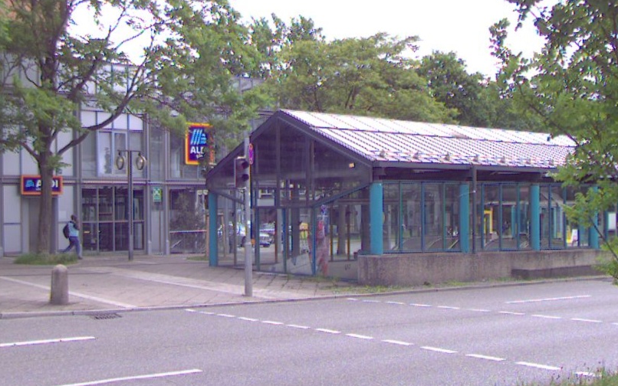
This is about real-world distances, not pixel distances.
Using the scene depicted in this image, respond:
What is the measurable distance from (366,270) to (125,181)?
12119 millimetres

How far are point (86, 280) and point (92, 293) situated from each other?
109 inches

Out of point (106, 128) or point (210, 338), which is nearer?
point (210, 338)

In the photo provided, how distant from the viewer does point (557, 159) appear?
5057mm

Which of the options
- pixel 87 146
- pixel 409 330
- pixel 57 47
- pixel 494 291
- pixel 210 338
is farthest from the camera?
pixel 87 146

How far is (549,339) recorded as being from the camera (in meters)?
9.59

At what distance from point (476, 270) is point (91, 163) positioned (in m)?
17.4

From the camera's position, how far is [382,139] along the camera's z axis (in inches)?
823

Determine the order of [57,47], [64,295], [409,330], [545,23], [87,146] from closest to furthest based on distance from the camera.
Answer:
[545,23] < [409,330] < [64,295] < [57,47] < [87,146]

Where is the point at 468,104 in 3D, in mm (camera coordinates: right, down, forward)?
(13823, -7455, 68469)

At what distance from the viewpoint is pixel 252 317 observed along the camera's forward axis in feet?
38.9

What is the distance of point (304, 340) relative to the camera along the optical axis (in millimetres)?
9302

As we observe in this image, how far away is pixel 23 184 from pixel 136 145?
5313mm

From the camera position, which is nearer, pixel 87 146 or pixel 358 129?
pixel 358 129

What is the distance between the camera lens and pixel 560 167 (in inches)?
199

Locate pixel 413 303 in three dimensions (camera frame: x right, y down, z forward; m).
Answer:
(1.87, 1.95, 14.03)

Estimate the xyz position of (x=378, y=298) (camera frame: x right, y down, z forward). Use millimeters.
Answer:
(1364, 2034, 15309)

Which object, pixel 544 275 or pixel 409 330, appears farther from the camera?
pixel 544 275

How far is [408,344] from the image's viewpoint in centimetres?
934

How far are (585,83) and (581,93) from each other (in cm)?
21

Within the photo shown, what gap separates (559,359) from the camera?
824cm

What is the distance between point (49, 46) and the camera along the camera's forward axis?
2314 centimetres

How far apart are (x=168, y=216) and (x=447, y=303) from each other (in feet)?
87.0
